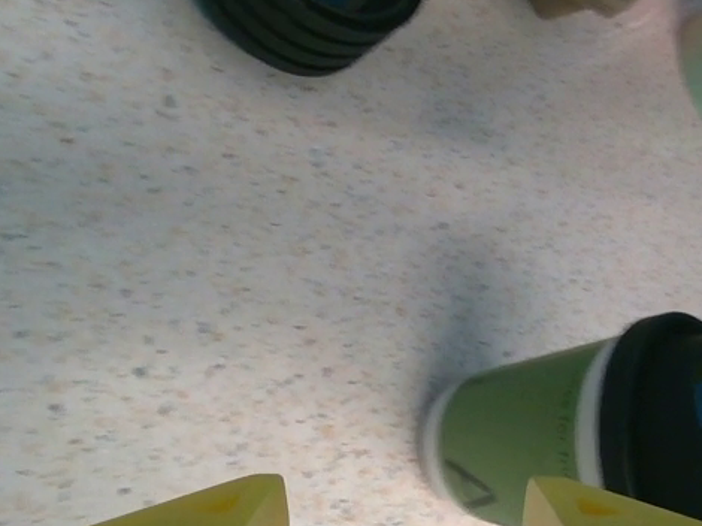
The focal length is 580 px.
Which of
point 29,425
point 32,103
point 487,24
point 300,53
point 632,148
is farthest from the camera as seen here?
point 632,148

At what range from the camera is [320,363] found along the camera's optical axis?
0.243 meters

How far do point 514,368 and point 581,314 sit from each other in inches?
4.91

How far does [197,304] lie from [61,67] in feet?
0.318

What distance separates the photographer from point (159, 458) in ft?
0.675

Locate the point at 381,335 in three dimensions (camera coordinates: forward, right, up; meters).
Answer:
(0.260, 0.014, -0.033)

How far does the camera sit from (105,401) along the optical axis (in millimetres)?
202

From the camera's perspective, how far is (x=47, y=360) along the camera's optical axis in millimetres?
196

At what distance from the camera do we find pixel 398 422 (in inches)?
10.02

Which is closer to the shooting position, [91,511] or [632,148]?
[91,511]

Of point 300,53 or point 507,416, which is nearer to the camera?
point 507,416

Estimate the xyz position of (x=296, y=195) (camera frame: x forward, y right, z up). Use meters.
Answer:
(0.254, -0.023, 0.029)

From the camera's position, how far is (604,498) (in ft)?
0.245

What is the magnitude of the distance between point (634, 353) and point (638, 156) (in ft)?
0.883

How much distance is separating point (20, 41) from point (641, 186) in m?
0.358

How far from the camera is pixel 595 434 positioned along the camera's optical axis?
0.165 metres

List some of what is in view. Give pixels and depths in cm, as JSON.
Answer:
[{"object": "takeout coffee", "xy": [547, 417], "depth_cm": 18.6}]

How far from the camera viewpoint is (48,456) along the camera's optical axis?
0.625 feet
